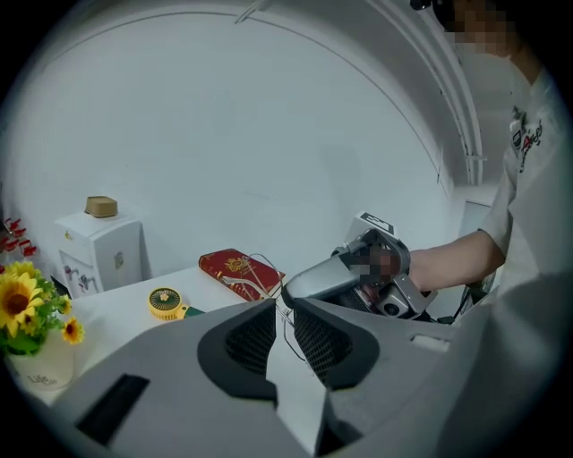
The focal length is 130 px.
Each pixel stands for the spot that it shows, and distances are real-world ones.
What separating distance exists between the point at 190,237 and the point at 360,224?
26.03 inches

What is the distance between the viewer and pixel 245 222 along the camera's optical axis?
60.8 cm

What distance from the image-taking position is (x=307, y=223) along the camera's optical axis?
2.318ft

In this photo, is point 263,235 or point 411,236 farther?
point 411,236

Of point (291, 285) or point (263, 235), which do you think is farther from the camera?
point (263, 235)

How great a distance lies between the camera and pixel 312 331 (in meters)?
0.081

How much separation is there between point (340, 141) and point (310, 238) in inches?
22.56

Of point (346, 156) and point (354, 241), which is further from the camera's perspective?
point (346, 156)

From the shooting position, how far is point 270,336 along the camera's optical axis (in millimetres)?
94

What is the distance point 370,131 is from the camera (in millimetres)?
664

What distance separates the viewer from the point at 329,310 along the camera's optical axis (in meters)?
0.080

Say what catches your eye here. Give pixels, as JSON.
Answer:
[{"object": "glasses", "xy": [288, 325]}]

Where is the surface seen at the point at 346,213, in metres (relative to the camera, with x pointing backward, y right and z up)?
(-0.767, 0.349, 0.101)

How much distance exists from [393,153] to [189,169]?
1.234 metres

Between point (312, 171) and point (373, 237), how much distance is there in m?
0.580

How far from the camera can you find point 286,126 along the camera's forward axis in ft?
1.803

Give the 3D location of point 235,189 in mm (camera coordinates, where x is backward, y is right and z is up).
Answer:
(-558, -230, 181)

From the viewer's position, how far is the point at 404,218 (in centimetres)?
94.1
